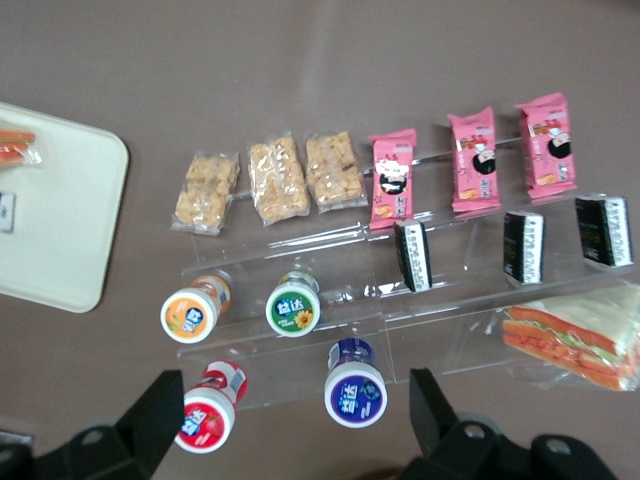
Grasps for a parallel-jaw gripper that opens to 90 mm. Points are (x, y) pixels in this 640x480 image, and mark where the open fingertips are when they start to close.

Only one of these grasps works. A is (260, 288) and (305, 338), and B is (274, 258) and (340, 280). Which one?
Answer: A

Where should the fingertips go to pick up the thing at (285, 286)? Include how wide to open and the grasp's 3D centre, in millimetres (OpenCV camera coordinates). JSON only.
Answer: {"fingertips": [[262, 291], [328, 313]], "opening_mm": 76, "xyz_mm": [-32, 68, 425]}

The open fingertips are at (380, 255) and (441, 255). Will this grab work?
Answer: Yes

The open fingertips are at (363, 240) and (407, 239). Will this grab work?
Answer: No

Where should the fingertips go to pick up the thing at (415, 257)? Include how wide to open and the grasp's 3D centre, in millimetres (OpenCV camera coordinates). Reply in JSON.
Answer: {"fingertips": [[388, 257], [432, 250]], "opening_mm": 51, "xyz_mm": [99, 15, 441]}

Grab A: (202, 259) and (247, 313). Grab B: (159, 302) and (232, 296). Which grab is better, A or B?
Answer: B

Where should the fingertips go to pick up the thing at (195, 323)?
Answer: [[174, 282], [220, 335]]

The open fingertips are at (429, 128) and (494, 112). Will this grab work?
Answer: No

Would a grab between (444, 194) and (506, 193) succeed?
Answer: Yes

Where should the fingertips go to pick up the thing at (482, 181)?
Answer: [[436, 174], [500, 170]]

